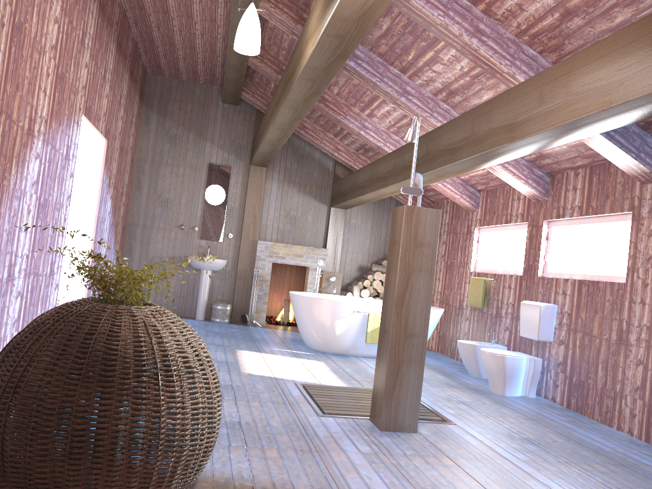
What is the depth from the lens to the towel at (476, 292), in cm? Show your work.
Edge pixels: (478, 277), (475, 307)
Real size across the view ≈ 36.6 cm
Size in the image = √((478 − 475)² + (307 − 277)²) = 30 px
Focal length ≈ 560 px
Distance = focal length × real size ÷ size in the image = 560 × 36.6 ÷ 30 = 683.2 cm
